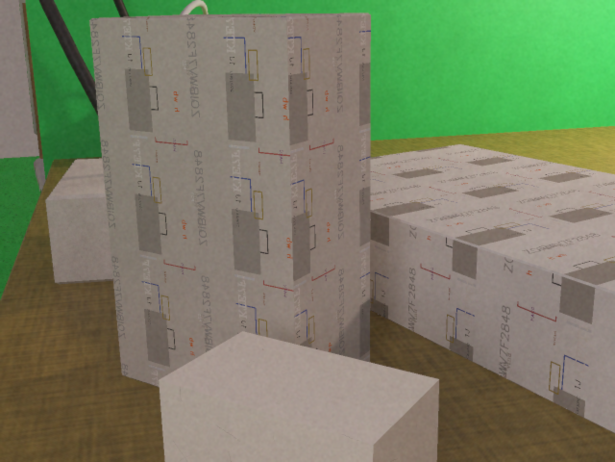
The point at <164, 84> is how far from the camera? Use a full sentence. In camera coordinates, the point at <164, 84> has a depth of 12 inches.
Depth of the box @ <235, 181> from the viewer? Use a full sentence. The distance from the camera to the box @ <235, 181> is 12 inches.
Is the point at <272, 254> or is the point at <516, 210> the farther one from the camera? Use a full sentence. From the camera's viewpoint, the farther of the point at <272, 254> and the point at <516, 210> is the point at <516, 210>.
